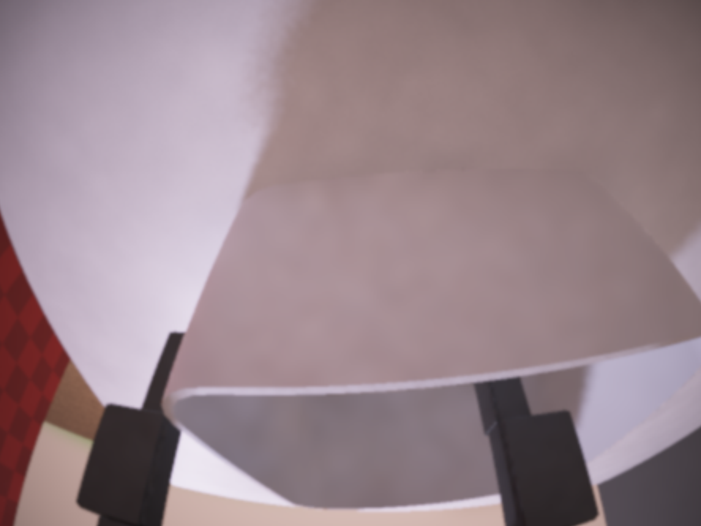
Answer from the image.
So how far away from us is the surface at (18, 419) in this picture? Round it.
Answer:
35 centimeters.
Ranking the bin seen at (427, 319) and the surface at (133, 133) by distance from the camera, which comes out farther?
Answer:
The surface at (133, 133).
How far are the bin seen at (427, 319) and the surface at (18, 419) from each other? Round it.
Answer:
71 centimeters.
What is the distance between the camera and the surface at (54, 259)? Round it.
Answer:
12 centimeters.
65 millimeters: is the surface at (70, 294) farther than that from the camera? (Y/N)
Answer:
Y.
